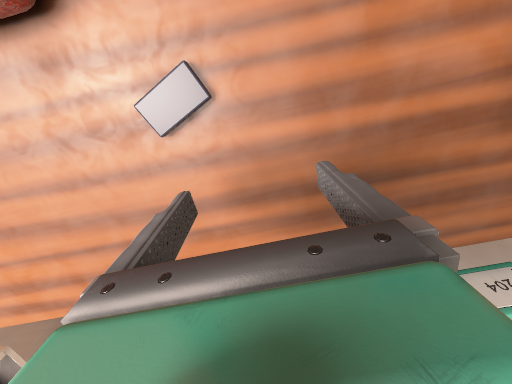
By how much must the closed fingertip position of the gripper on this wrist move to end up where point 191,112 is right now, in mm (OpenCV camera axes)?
(-64, -79, 30)

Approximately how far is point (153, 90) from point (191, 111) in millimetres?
40

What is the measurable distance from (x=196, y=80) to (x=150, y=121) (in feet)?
0.209

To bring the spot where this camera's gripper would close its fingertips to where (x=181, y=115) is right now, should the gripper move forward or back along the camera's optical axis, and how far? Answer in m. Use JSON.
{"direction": "forward", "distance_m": 0.031}

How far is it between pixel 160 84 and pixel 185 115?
0.114ft

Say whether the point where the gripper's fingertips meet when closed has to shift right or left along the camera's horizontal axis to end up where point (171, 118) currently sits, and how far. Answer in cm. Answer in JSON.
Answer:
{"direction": "left", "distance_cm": 8.5}

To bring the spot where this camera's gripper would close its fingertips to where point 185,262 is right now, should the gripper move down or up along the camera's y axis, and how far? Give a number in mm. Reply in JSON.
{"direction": "down", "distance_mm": 28}

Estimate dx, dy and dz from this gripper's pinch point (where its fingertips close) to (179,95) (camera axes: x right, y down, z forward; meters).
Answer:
(-0.074, -0.093, 0.023)

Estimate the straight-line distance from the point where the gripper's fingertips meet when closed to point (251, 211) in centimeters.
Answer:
9.2

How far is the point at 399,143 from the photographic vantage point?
0.240m

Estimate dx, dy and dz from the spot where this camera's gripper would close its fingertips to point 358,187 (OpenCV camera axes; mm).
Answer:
(59, 0, -67)

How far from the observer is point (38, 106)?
0.221 meters

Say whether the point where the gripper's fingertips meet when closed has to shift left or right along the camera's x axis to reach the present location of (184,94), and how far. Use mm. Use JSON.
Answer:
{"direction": "left", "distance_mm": 69}

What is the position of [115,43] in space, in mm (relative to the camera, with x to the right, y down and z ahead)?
(-133, -140, 200)

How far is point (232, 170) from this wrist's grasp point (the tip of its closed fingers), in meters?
0.074

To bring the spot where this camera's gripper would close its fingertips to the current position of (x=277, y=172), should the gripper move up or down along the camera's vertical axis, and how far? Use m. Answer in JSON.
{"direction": "up", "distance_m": 0.021}

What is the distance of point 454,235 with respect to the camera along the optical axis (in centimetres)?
29.1

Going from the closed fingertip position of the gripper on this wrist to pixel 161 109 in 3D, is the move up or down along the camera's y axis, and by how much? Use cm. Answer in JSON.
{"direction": "up", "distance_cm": 8.1}

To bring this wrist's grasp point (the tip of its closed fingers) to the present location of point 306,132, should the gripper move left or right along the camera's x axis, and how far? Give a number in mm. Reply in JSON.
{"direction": "right", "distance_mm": 58}

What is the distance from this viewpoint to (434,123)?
23.2 centimetres
